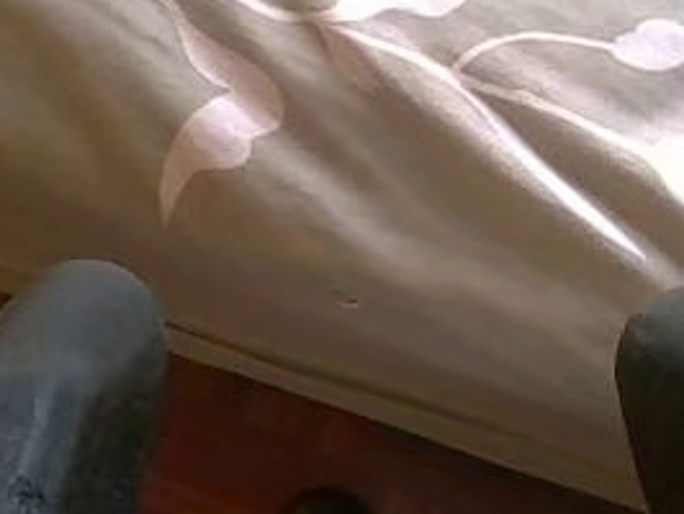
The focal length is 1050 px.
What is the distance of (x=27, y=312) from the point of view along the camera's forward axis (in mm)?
85

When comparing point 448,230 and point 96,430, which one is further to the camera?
point 448,230

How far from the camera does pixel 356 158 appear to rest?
27.1 centimetres

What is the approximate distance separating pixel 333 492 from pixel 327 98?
473 mm

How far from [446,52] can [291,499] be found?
493mm

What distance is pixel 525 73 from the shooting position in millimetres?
257

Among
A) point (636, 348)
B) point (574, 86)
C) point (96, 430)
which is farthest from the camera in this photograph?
point (574, 86)

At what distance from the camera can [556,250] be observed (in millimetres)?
271

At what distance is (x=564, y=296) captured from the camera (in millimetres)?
279

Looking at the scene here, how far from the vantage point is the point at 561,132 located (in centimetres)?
25.9

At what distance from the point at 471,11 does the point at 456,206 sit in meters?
0.05

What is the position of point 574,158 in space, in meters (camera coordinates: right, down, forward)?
(0.058, -0.024, 0.261)

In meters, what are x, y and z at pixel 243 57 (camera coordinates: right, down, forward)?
(-0.026, -0.051, 0.269)

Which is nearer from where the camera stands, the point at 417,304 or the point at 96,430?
the point at 96,430

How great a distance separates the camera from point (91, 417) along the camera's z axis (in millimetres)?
72

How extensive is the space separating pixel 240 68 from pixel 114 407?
202 millimetres

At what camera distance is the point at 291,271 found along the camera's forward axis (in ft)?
0.94

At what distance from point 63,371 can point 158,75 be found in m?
0.21

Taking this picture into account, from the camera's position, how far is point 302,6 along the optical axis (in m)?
0.26

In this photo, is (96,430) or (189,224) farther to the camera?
(189,224)

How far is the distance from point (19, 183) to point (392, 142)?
113 mm

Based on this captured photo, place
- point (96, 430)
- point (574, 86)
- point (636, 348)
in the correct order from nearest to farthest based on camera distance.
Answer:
point (96, 430) → point (636, 348) → point (574, 86)

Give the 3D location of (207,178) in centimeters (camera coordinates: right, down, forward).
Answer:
(-3.6, -2.1, 27.8)
